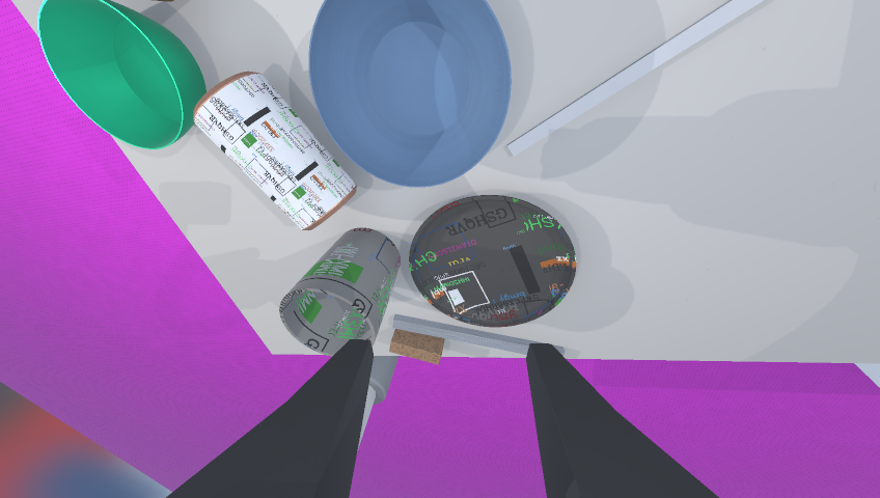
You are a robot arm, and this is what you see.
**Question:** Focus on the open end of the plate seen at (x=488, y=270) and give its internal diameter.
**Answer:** Approximately 16.6 cm

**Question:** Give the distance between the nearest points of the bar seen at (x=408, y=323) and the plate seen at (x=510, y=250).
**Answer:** Approximately 2.7 cm

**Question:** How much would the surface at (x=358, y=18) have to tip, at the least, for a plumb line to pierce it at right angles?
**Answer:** Approximately 50°

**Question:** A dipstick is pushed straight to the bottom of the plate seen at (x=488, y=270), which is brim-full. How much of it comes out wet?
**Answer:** Approximately 1.3 cm

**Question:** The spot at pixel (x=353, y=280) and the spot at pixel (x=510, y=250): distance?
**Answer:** Approximately 16.0 cm

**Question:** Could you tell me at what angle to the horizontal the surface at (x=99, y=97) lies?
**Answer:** Approximately 73°

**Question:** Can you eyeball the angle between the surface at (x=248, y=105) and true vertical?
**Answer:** Approximately 39°

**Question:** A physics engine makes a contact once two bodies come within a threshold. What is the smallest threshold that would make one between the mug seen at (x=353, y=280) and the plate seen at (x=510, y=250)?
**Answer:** Approximately 1.4 cm

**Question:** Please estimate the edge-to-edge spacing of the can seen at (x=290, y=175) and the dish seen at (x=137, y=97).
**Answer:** Approximately 1.4 cm

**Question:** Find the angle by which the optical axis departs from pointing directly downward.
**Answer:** Approximately 36°

